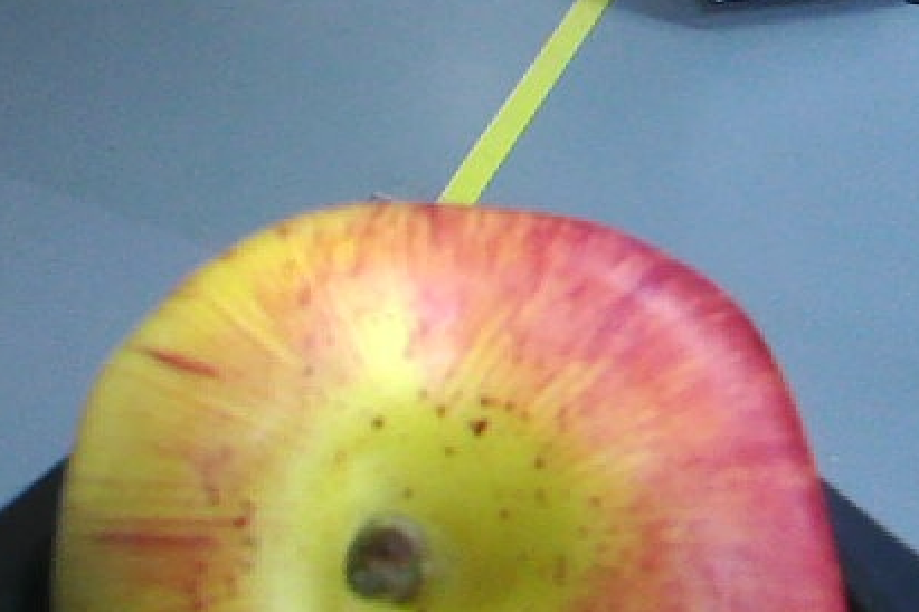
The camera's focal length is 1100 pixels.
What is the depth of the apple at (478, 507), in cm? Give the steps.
Actual size ≈ 6.3 cm
Opposite edges: (63, 507), (823, 507)
Size in the image = 823 - 63 = 760 px
Depth = focal length · actual size / size in the image = 1100 · 6.3 / 760 = 9.1 cm
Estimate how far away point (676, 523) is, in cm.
8.7
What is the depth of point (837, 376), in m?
1.46
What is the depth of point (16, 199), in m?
1.73
